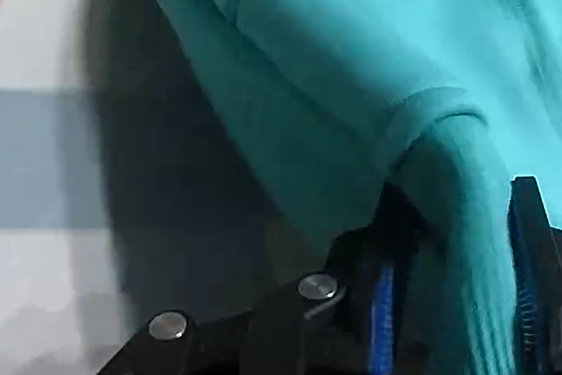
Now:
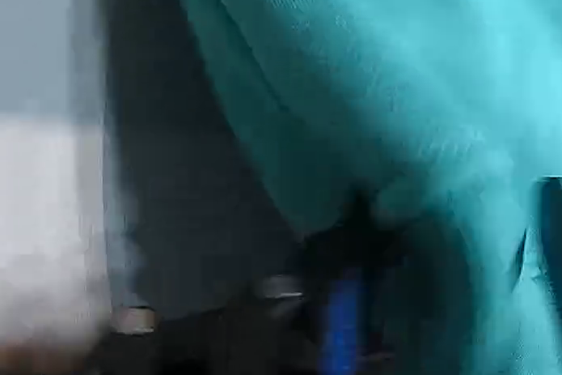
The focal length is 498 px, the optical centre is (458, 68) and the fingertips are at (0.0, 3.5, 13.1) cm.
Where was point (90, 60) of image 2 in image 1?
[92, 178]
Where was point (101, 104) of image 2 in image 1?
[105, 214]
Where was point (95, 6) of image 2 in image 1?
[89, 130]
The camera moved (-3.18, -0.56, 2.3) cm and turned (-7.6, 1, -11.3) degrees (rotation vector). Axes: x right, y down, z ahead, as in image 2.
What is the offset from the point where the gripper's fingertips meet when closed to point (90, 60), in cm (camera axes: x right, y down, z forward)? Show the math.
Same point in image 1: (92, 178)
Lens distortion: too large to triangulate
Estimated depth ≈ 15.2 cm
Right of the camera ≈ -14.1 cm
Down from the camera ≈ -0.3 cm
Offset = (right, down, depth) - fingertips = (-14.1, -0.3, 15.2) - (0.0, 3.5, 13.1) = (-14.1, -3.8, 2.1) cm
Between the fingers? no
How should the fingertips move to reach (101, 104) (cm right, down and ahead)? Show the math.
Same point in image 1: (105, 214)
Lens distortion: too large to triangulate
Estimated depth ≈ 15.0 cm
Right of the camera ≈ -13.3 cm
Down from the camera ≈ 1.3 cm
Offset = (right, down, depth) - fingertips = (-13.3, 1.3, 15.0) - (0.0, 3.5, 13.1) = (-13.3, -2.2, 1.9) cm
Between the fingers? no
